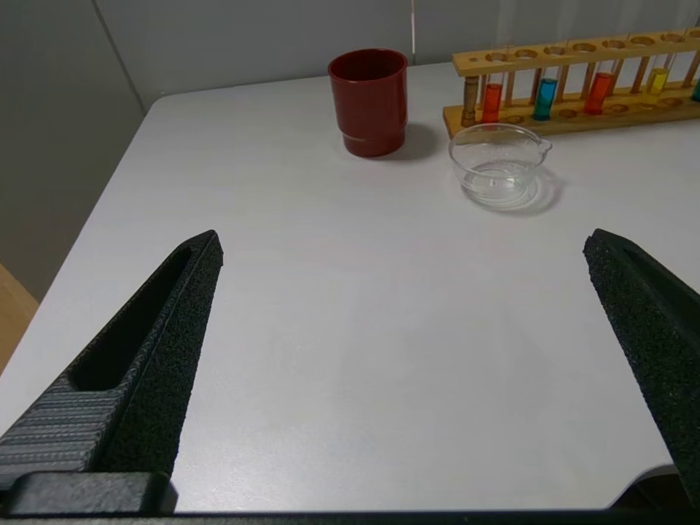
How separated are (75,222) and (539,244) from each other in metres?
0.832

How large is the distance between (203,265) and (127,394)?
4.0 centimetres

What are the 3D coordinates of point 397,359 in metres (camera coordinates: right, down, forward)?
(0.034, 0.068, 0.329)

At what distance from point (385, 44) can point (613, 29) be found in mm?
320

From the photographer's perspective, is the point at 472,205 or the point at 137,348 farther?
the point at 472,205

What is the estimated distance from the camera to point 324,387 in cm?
32.1

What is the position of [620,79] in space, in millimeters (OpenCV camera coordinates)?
(322, -218, 541)

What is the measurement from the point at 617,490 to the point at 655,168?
1.046ft

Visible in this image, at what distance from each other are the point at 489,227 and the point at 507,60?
0.174 meters

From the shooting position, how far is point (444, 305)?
356 millimetres

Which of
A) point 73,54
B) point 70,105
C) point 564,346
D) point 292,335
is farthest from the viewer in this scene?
point 70,105

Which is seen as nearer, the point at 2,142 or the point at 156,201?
the point at 156,201

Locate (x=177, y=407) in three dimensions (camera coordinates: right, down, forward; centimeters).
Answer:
(-3.4, 2.9, 9.4)

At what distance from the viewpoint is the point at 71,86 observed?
0.695 metres

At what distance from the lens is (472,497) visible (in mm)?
259

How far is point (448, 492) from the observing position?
263 mm

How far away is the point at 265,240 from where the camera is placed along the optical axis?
433 millimetres

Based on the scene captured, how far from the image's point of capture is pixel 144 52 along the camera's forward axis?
2.169 feet

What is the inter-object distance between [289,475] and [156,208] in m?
0.319

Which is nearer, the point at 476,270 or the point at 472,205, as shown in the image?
the point at 476,270

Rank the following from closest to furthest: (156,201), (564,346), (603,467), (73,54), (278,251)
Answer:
(603,467)
(564,346)
(278,251)
(156,201)
(73,54)

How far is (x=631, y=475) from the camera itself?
0.256 m

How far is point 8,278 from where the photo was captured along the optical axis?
169.8 centimetres
